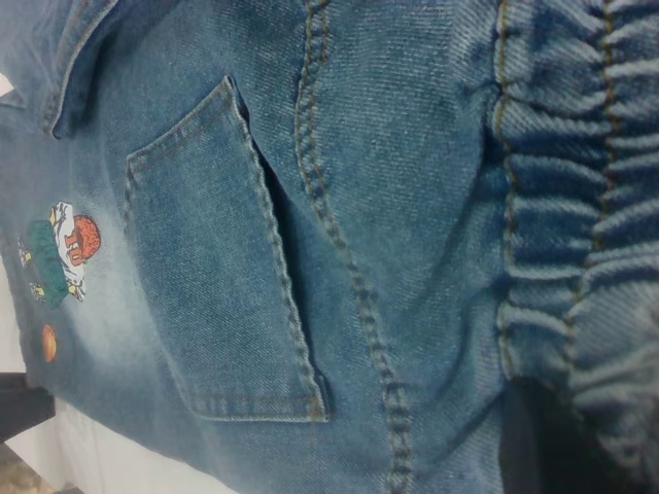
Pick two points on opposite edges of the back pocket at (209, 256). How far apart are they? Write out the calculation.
Actual span: about 10.8 cm
Endpoints: (174, 127), (255, 418)
Span in pixels = sqrt((255 - 174)^2 + (418 - 127)^2) = 302 px
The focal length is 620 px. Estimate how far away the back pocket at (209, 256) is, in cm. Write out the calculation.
Distance = focal length * actual span / span in pixels = 620 * 10.8 / 302 = 22.2 cm
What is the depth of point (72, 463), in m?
0.455
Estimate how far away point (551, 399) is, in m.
0.110
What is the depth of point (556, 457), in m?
0.091
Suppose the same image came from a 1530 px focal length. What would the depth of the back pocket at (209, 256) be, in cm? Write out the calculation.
Distance = focal length * actual span / span in pixels = 1530 * 10.8 / 302 = 54.7 cm
